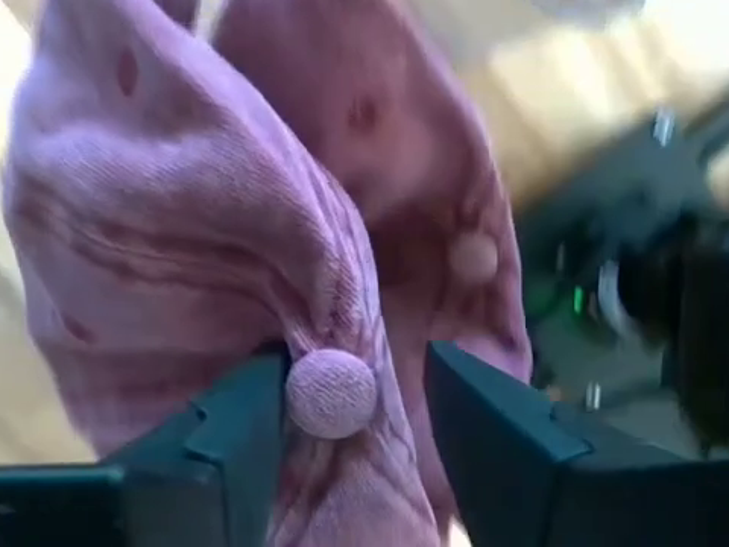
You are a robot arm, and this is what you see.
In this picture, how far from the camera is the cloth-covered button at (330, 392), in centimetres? 8.9
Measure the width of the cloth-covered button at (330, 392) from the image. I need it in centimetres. 1.6
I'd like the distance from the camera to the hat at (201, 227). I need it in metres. 0.100
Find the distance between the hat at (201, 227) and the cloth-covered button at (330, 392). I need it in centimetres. 4.2
